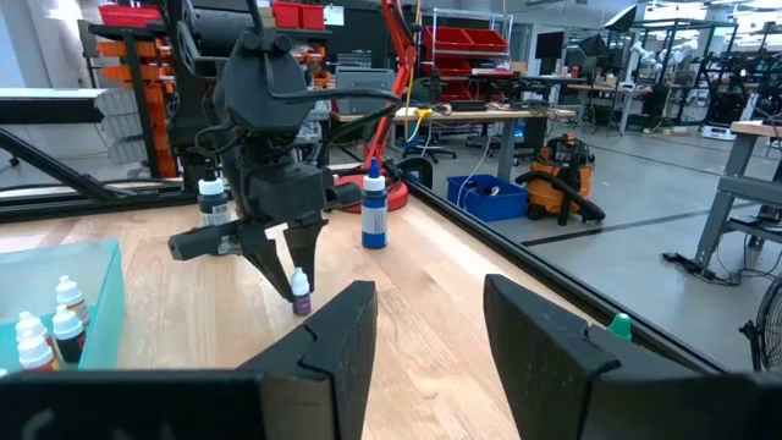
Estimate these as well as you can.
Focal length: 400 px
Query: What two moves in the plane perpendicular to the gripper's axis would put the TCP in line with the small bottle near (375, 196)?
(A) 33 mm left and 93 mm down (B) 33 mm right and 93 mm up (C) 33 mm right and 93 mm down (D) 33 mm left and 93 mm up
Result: A
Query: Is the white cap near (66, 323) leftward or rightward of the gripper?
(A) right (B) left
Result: B
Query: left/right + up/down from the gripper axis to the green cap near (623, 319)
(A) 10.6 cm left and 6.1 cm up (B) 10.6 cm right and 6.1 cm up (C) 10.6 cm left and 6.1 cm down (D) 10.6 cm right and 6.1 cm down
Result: D
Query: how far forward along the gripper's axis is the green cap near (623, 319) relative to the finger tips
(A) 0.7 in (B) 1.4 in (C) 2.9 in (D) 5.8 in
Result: C
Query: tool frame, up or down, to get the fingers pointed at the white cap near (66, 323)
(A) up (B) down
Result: B
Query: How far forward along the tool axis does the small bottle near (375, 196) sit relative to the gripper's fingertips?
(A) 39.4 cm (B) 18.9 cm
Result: A
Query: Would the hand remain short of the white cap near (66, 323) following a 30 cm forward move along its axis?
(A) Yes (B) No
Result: B
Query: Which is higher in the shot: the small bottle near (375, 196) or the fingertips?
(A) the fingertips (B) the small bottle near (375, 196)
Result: B
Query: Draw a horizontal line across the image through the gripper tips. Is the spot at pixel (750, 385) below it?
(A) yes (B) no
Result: A
